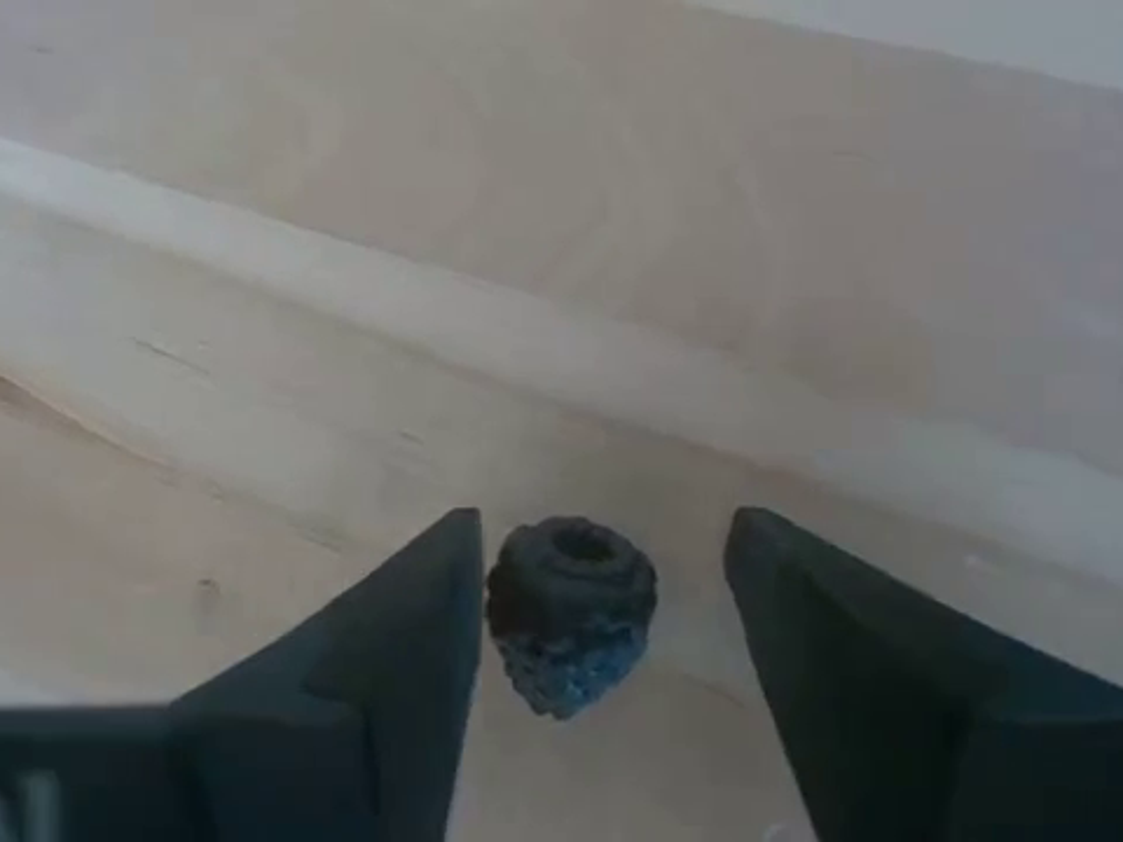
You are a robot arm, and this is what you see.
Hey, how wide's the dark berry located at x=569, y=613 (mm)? Maybe 19 mm.
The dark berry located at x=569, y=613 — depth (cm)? About 8.6 cm from the camera.
